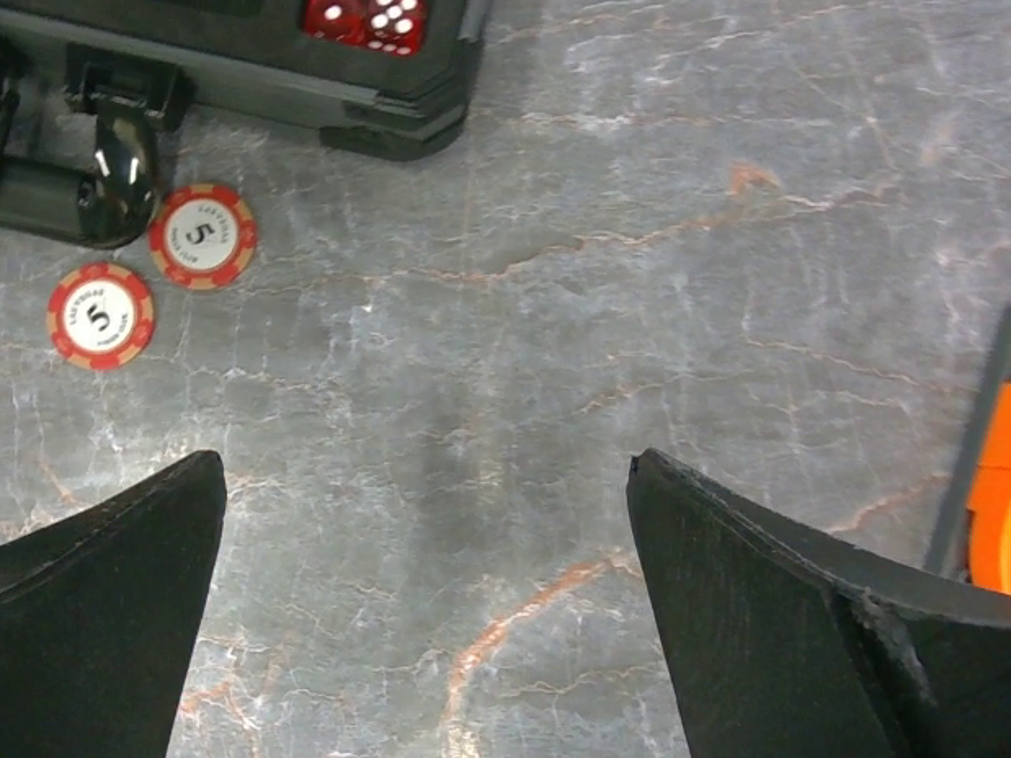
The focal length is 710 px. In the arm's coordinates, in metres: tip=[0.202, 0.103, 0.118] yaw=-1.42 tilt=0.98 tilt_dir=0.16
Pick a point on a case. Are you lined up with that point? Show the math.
Case: at (144, 51)
Where the gripper would land if it went straight down: (430, 457)
Gap right in the image ≈ -0.086 m
Gap up in the image ≈ 0.123 m
Image right, in the arm's axes = (cos(yaw), sin(yaw)) = (cos(-1.42), sin(-1.42)) = (0.150, -0.989)
Image up, in the arm's axes = (-sin(yaw), cos(yaw)) = (0.989, 0.150)
Move = gap right × image right + gap up × image up = -0.086 × (0.150, -0.989) + 0.123 × (0.989, 0.150) = (0.109, 0.104) m
New position = tip + move = (0.202, 0.103) + (0.109, 0.104) = (0.311, 0.207) m
Distance to move = √(0.109² + 0.104²) = 0.151 m
Lined up (within 0.02 m)? 0.151 ≥ 0.02, so no
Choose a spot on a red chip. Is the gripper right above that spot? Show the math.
Red chip: at (203, 236)
Where the gripper would land if it went straight down: (430, 457)
Gap right in the image ≈ -0.085 m
Gap up in the image ≈ 0.082 m
Image right, in the arm's axes = (cos(yaw), sin(yaw)) = (cos(-1.42), sin(-1.42)) = (0.150, -0.989)
Image up, in the arm's axes = (-sin(yaw), cos(yaw)) = (0.989, 0.150)
Move = gap right × image right + gap up × image up = -0.085 × (0.150, -0.989) + 0.082 × (0.989, 0.150) = (0.068, 0.096) m
New position = tip + move = (0.202, 0.103) + (0.068, 0.096) = (0.270, 0.199) m
Distance to move = √(0.068² + 0.096²) = 0.118 m
Lined up (within 0.02 m)? 0.118 ≥ 0.02, so no
